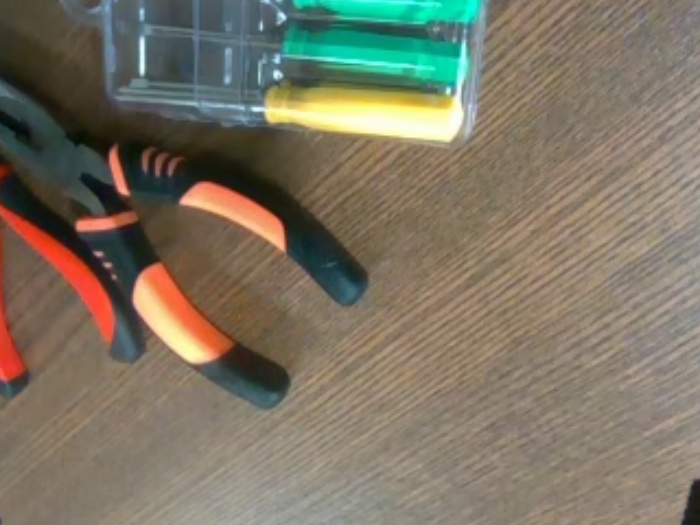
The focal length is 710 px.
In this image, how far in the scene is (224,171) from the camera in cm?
22.3

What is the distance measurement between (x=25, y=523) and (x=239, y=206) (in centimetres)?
19.0

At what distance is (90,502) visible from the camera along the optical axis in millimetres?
291

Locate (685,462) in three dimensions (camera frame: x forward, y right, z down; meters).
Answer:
(0.221, 0.104, 0.062)

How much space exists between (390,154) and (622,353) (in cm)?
9.3

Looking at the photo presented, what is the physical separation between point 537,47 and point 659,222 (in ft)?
0.199

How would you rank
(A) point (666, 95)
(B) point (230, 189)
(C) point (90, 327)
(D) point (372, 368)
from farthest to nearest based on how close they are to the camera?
(C) point (90, 327), (D) point (372, 368), (B) point (230, 189), (A) point (666, 95)

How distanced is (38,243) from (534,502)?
0.192 meters

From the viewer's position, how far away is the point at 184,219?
0.241 meters

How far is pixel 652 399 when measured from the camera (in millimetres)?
218

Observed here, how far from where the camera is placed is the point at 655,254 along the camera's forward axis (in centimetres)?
20.6

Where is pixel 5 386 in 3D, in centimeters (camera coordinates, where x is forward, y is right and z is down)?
(27.4, -13.4, 4.8)

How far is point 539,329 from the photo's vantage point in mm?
221

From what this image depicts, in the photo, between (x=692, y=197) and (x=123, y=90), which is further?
(x=123, y=90)

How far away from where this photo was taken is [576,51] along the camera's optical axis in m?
0.196

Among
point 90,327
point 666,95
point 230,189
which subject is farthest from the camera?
point 90,327

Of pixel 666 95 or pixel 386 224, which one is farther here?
pixel 386 224

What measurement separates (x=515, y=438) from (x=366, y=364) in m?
0.054

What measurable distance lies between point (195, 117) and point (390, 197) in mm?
67

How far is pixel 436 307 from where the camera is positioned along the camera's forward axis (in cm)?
22.8

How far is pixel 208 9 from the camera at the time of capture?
0.214 metres

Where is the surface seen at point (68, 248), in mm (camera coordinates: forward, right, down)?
(242, -97, -5)

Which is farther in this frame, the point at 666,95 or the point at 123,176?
the point at 123,176
